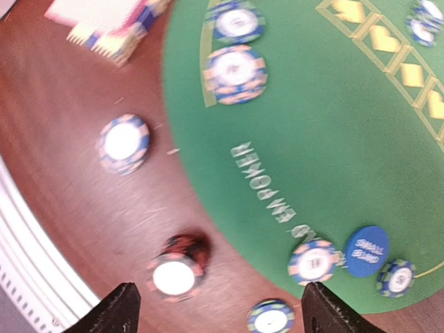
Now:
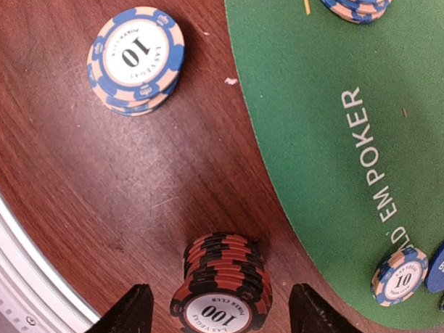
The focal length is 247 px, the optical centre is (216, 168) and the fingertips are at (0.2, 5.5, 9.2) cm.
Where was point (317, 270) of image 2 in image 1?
[244, 259]
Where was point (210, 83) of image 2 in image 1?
[163, 153]
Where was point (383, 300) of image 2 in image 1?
[300, 280]
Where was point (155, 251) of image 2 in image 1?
[142, 252]
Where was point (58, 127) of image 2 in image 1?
[81, 182]
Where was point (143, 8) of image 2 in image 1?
[125, 116]
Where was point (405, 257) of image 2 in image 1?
[308, 245]
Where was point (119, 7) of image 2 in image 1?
[112, 113]
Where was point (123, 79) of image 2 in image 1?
[117, 156]
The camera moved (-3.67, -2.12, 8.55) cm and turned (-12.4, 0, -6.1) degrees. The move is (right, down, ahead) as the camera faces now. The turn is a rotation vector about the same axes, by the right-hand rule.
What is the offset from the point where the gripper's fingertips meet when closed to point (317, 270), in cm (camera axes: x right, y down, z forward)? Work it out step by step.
In image 1: (244, 259)
Lens distortion: too large to triangulate
Depth ≈ 11.8 cm
Right of the camera ≈ 5.4 cm
Down from the camera ≈ 5.5 cm
From the fingertips = (right, down, depth) - fingertips = (5.4, 5.5, 11.8) - (0.2, 5.5, 9.2) = (5.2, 0.0, 2.6) cm
Would the fingertips close on that exact spot? no
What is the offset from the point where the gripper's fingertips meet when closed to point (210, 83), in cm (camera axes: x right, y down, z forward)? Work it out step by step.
In image 1: (163, 153)
Lens distortion: small
Corrected for the turn = (163, 153) rotated by (12.4, 0, 6.1) degrees = (166, 92)
Disparity in x = 166 - 210 = -44 px
Pixels from centre = 166 - 216 = -50 px
Depth = (focal length · move right - pixels from centre · move ahead) / disparity = (247 · (-3.67) - (-50) · 8.55) / (-44) = (-906.49 - (-427.5)) / (-44) = -478.99 / (-44) = 10.9 cm
Right of the camera ≈ -0.3 cm
Down from the camera ≈ -3.9 cm
From the fingertips = (right, down, depth) - fingertips = (-0.3, -3.9, 10.9) - (0.2, 5.5, 9.2) = (-0.5, -9.4, 1.7) cm
Would the fingertips close on that exact spot? no
